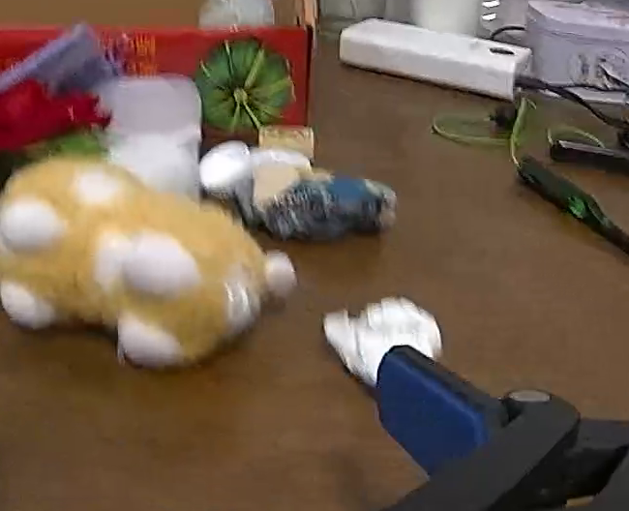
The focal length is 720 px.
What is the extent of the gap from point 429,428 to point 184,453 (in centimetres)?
11.8

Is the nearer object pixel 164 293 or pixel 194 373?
pixel 164 293

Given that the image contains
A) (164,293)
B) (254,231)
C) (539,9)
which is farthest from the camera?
(539,9)

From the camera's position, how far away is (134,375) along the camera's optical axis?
0.248 metres

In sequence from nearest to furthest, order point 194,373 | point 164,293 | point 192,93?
point 164,293, point 194,373, point 192,93

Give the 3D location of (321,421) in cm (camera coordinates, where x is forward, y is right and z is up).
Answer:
(23.8, 0.4, -5.5)

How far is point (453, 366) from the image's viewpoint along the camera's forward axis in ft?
0.876

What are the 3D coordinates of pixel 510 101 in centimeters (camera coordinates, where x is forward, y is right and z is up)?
(52.9, 15.3, 11.3)

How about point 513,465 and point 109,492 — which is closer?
point 513,465

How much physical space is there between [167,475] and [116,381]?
48 mm

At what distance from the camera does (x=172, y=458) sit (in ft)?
0.714

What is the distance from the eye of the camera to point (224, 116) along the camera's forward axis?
0.424m

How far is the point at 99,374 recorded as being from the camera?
0.246m

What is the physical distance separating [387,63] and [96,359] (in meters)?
0.389

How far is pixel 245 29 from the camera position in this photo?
1.300 feet

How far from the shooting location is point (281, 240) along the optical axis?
33.5 cm

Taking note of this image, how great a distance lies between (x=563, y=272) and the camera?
12.94 inches

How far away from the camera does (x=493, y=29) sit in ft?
2.259

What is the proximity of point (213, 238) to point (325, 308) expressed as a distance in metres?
0.071

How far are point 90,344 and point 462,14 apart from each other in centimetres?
46.9

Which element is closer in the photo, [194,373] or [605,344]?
[194,373]

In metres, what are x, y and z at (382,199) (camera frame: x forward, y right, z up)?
(0.337, 0.032, 0.025)

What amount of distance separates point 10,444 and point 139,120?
19.8 centimetres
